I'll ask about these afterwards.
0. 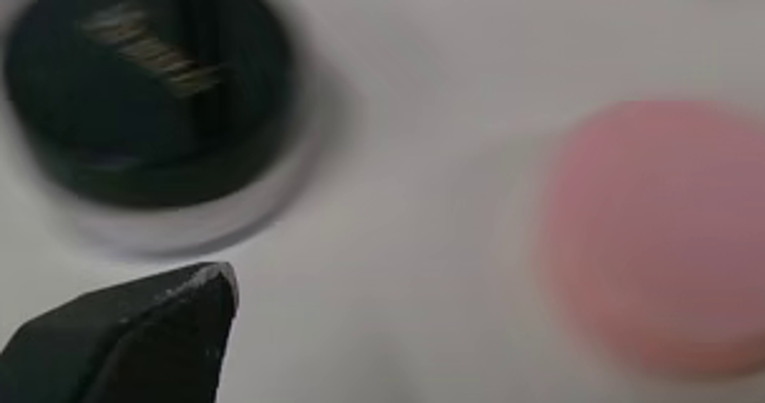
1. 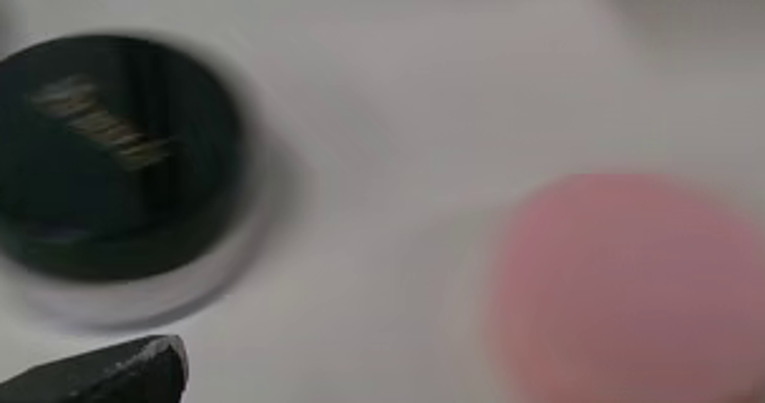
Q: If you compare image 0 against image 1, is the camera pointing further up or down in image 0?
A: down
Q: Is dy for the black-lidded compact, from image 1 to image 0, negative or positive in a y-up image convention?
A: positive
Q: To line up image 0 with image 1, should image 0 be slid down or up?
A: down
